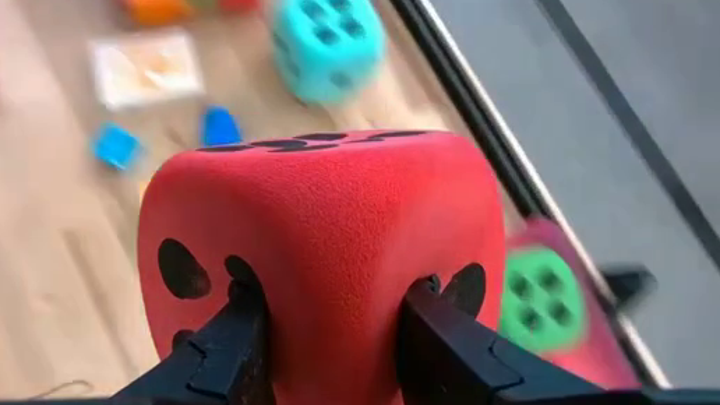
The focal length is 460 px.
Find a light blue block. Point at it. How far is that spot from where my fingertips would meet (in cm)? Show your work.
Where the fingertips would meet: at (337, 305), depth ≈ 10.9 cm
Light blue block: at (328, 24), depth ≈ 39.1 cm
Ahead = object depth - fingertip depth = 39.1 - 10.9 = 28.2 cm
Right of the fingertips ≈ 2.0 cm
Down from the fingertips ≈ -19.4 cm
Total distance = √(ahead² + right² + down²) = √(28.2² + 2.0² + (-19.4)²) = 34.3 cm
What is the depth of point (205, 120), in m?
0.416
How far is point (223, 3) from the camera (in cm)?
45.2
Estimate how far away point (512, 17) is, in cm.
158.9
